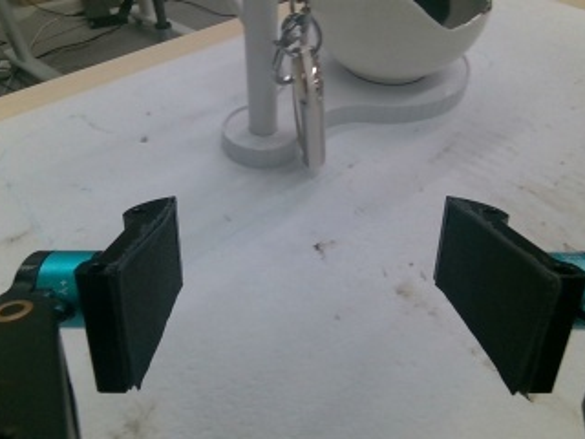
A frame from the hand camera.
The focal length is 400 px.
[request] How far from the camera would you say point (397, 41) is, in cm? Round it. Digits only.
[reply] 27
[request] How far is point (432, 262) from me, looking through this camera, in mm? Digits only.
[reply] 225
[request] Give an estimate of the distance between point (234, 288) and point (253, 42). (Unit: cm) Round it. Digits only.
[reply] 14
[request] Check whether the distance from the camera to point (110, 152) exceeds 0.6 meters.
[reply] no
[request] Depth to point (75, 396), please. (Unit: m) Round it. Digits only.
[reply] 0.17
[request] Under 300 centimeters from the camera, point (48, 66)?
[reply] yes
